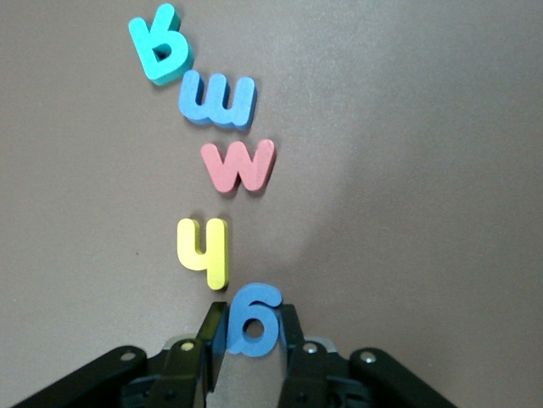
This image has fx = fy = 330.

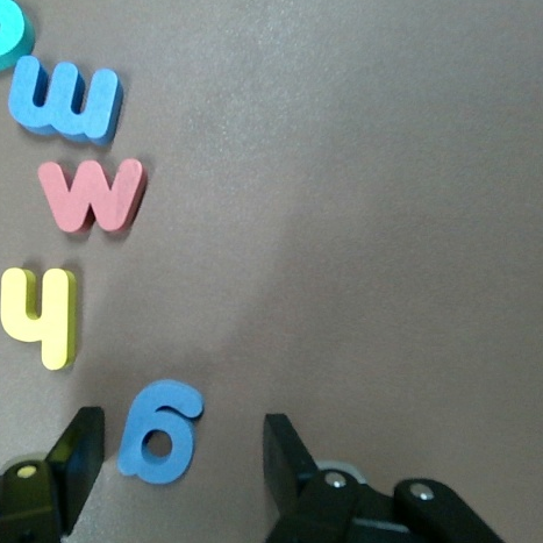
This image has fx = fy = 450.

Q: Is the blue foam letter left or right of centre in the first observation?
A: left
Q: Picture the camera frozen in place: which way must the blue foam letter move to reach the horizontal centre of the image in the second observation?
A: right
